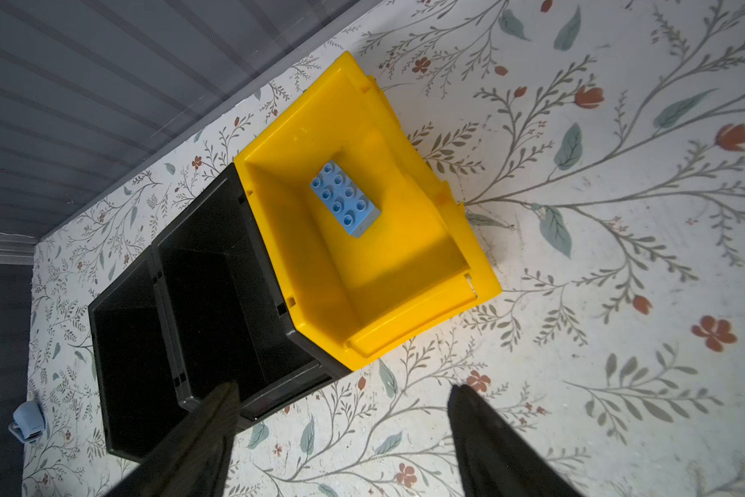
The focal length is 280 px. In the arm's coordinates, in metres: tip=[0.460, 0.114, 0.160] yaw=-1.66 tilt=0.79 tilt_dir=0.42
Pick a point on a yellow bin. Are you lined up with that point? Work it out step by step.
Yellow bin: pixel (371, 289)
Spot straight below the gripper: (431, 345)
Gap right in the image ≈ -0.047 m
Gap up in the image ≈ 0.042 m
Image right, in the arm's axes = (cos(yaw), sin(yaw)) = (cos(-1.66), sin(-1.66)) = (-0.089, -0.996)
Image up, in the arm's axes = (-sin(yaw), cos(yaw)) = (0.996, -0.089)
Move = gap right · image right + gap up · image up = -0.047 · (-0.089, -0.996) + 0.042 · (0.996, -0.089) = (0.046, 0.043) m
Target = tip + move = (0.460, 0.114) + (0.046, 0.043) = (0.506, 0.157) m
Distance to move = √(0.046² + 0.043²) = 0.063 m
Lined up (within 0.02 m)? 0.063 ≥ 0.02, so no
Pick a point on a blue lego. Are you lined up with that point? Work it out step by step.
Blue lego: pixel (349, 204)
Spot straight below the gripper: (431, 345)
Gap right in the image ≈ -0.059 m
Gap up in the image ≈ 0.108 m
Image right, in the arm's axes = (cos(yaw), sin(yaw)) = (cos(-1.66), sin(-1.66)) = (-0.089, -0.996)
Image up, in the arm's axes = (-sin(yaw), cos(yaw)) = (0.996, -0.089)
Move = gap right · image right + gap up · image up = -0.059 · (-0.089, -0.996) + 0.108 · (0.996, -0.089) = (0.113, 0.049) m
Target = tip + move = (0.460, 0.114) + (0.113, 0.049) = (0.573, 0.163) m
Distance to move = √(0.113² + 0.049²) = 0.123 m
Lined up (within 0.02 m)? 0.123 ≥ 0.02, so no
